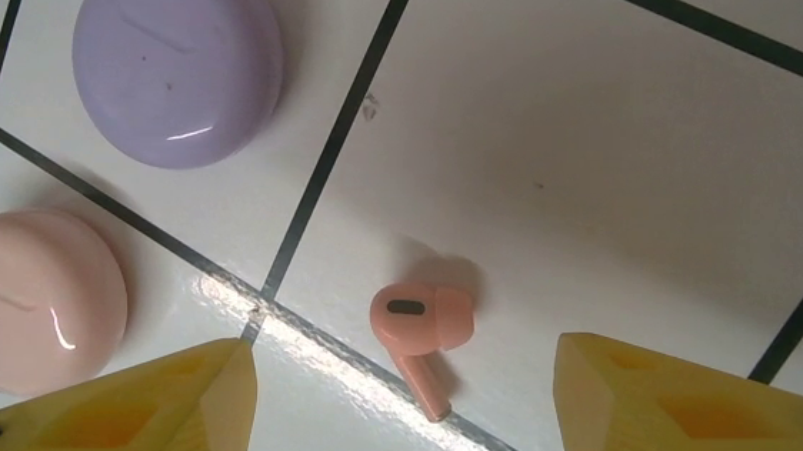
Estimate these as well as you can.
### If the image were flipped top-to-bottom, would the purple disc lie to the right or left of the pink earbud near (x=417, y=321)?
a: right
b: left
b

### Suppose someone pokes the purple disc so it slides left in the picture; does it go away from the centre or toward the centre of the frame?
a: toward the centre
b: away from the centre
b

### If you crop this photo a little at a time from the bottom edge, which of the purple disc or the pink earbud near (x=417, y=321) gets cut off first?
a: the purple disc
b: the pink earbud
b

